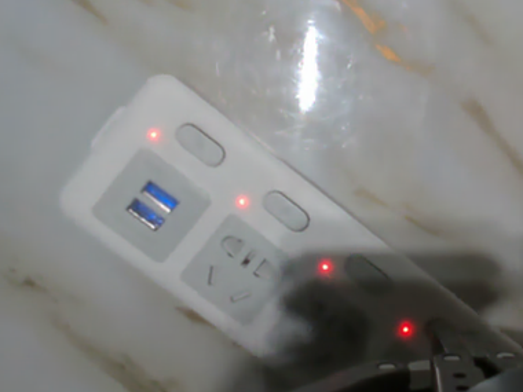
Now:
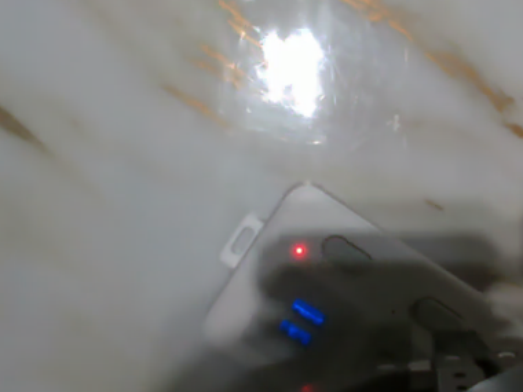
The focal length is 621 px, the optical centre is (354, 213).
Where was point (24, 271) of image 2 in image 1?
out of view
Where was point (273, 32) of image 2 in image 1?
out of view
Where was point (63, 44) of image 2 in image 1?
out of view
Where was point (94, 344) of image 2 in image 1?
out of view
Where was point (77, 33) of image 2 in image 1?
out of view
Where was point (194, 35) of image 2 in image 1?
out of view
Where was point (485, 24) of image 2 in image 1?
out of view
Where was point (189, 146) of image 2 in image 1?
[71, 37]
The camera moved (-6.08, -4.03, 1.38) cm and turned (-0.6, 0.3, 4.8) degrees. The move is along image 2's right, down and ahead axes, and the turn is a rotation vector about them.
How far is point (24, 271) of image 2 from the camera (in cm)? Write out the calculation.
Same point in image 1: out of view, so can't triangulate
Estimated depth: about 24.9 cm
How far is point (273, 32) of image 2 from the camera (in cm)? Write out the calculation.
Same point in image 1: out of view, so can't triangulate
Estimated depth: about 25.0 cm
